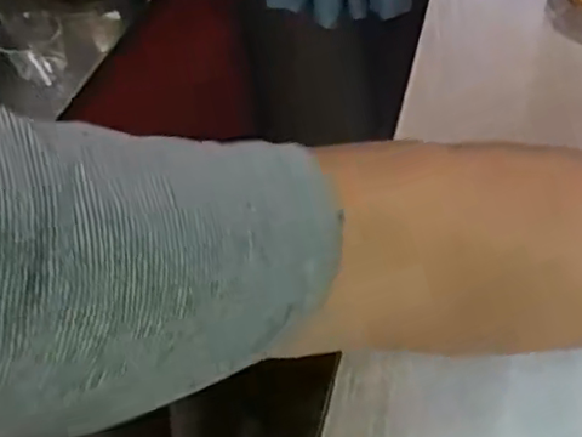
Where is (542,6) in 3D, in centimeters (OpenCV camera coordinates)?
(21.5, -18.1, 58.0)

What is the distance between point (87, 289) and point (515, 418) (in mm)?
243

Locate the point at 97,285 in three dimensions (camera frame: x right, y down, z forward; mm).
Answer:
(-54, 19, 218)

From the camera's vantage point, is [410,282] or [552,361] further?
[552,361]

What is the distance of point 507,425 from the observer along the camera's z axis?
0.363 m

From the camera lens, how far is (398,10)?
0.740m

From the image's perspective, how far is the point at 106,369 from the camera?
233mm

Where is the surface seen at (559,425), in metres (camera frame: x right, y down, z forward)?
(0.140, 0.108, 0.362)

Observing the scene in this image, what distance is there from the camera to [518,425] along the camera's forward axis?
363mm

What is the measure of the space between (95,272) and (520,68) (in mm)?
466

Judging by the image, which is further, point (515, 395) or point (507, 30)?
point (507, 30)

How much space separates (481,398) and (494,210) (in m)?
0.156

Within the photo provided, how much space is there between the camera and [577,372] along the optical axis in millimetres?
376

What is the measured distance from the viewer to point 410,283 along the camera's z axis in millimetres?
267

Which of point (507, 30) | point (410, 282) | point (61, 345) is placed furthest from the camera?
point (507, 30)

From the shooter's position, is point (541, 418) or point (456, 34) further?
point (456, 34)

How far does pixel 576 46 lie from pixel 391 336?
38.3 cm

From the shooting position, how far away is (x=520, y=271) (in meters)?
0.254

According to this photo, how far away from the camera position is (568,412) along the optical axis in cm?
36.5

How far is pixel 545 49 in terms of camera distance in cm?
56.9

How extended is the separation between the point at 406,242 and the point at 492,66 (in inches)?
14.84

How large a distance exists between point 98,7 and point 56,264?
55.5 centimetres

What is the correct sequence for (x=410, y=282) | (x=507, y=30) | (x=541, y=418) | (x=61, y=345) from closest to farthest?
(x=61, y=345) → (x=410, y=282) → (x=541, y=418) → (x=507, y=30)
